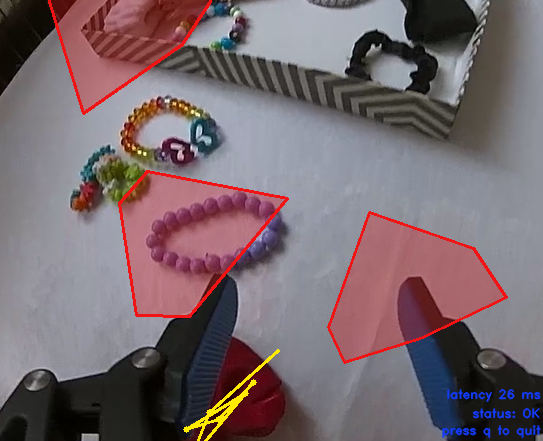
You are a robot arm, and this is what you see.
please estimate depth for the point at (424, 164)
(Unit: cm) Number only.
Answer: 21.3
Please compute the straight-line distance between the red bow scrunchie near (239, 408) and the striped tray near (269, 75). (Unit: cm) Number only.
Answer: 19.6
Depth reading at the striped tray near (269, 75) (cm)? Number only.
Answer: 23.6
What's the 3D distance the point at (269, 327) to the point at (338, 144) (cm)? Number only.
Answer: 11.7
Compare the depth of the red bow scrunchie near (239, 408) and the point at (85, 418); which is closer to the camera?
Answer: point at (85, 418)
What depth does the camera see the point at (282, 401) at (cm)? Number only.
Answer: 16.8
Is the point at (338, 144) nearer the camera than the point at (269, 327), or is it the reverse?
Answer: point at (269, 327)
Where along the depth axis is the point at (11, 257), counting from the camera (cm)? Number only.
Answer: 25.7
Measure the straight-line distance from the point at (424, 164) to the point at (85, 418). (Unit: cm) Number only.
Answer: 20.9
